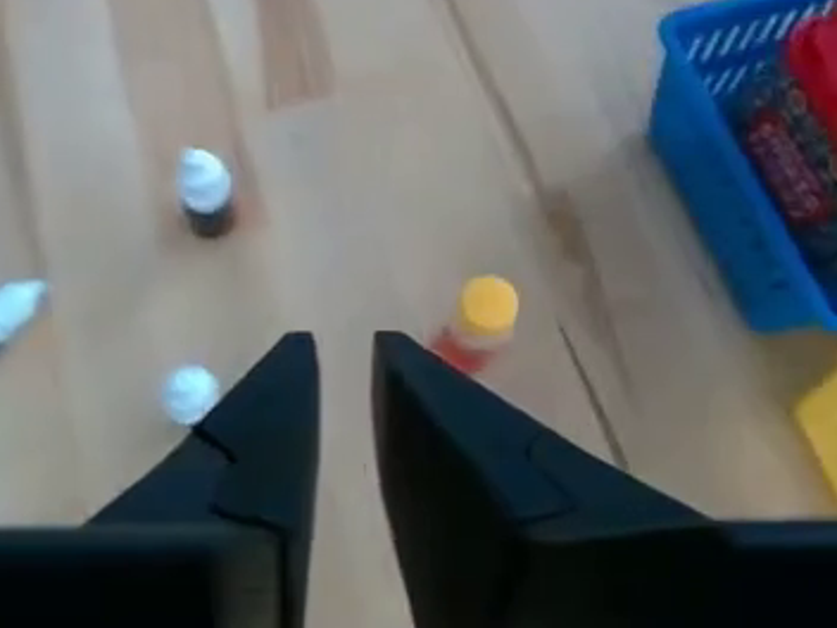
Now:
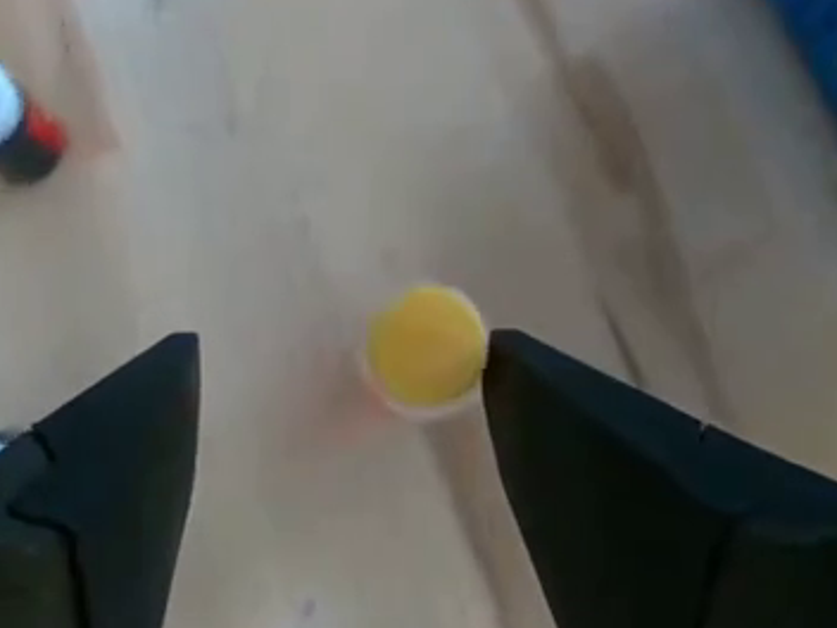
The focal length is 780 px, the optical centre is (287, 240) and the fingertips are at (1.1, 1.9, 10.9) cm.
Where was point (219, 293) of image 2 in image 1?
[332, 307]
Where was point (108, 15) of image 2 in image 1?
[266, 144]
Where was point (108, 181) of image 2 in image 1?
[263, 241]
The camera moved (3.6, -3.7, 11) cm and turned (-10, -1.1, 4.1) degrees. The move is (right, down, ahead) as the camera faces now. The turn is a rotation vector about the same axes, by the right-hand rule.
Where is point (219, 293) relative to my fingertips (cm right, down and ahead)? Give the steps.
In image 1: (332, 307)
Lens distortion: small
Corrected for the turn = (332, 307) rotated by (10, 1.1, -4.1) degrees = (347, 167)
Disparity in x = 347 - 219 = 128 px
Pixels from centre = 347 - 287 = 60 px
Depth = (focal length * move right - pixels from centre * move ahead) / disparity = (780 * 3.6 - 60 * 11) / 128 = (2808 - 660) / 128 = 2148 / 128 = 16.8 cm
Right of the camera = (x - centre x) * depth / focal length = (219 - 287) * 16.8 / 780 = -1.5 cm
Down from the camera = (y - centre y) * depth / focal length = (293 - 240) * 16.8 / 780 = 1.1 cm
From the fingertips = (right, down, depth) - fingertips = (-1.5, 1.1, 16.8) - (1.1, 1.9, 10.9) = (-2.6, -0.8, 5.9) cm
Would closing now pinch that exact spot? no
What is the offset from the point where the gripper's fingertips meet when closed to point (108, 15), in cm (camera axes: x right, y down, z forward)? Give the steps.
In image 1: (266, 144)
Lens distortion: small
Corrected for the turn = (266, 144) rotated by (10, 1.1, -4.1) degrees = (268, 3)
Disparity in x = 268 - 108 = 160 px
Pixels from centre = 268 - 287 = -19 px
Depth = (focal length * move right - pixels from centre * move ahead) / disparity = (780 * 3.6 - (-19) * 11) / 160 = (2808 - (-209)) / 160 = 3017 / 160 = 18.9 cm
Right of the camera = (x - centre x) * depth / focal length = (108 - 287) * 18.9 / 780 = -4.3 cm
Down from the camera = (y - centre y) * depth / focal length = (15 - 240) * 18.9 / 780 = -5.5 cm
From the fingertips = (right, down, depth) - fingertips = (-4.3, -5.5, 18.9) - (1.1, 1.9, 10.9) = (-5.4, -7.4, 8.0) cm
Would closing now pinch that exact spot? no
